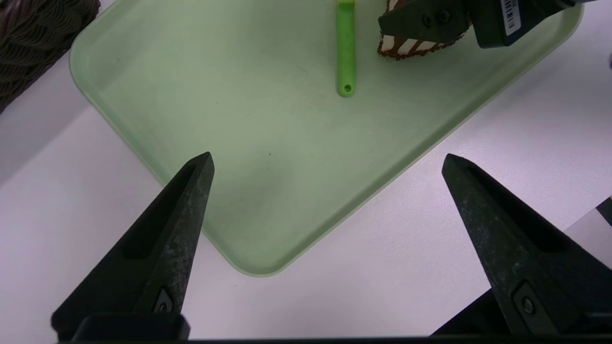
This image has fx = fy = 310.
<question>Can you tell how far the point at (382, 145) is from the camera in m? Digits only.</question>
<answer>0.275</answer>
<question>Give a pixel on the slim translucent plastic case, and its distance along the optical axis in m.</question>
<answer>Not in frame</answer>
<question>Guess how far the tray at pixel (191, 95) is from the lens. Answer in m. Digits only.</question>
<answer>0.274</answer>
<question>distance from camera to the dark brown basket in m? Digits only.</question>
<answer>0.225</answer>
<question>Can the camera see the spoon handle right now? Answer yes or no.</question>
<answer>Yes</answer>
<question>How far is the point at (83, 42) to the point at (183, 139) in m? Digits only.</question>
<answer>0.118</answer>
